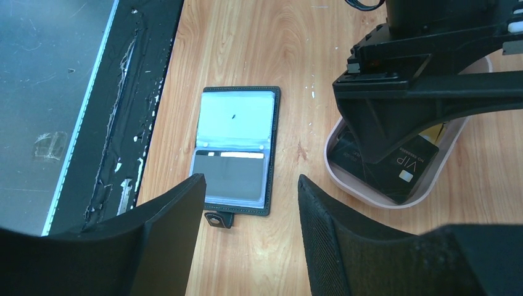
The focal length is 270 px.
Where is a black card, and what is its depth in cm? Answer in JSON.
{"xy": [393, 175], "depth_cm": 26.7}
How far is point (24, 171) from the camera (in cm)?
38.8
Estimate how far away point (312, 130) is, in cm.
31.4
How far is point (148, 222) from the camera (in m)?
0.081
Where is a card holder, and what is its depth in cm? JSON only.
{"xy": [235, 143], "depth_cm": 32.2}
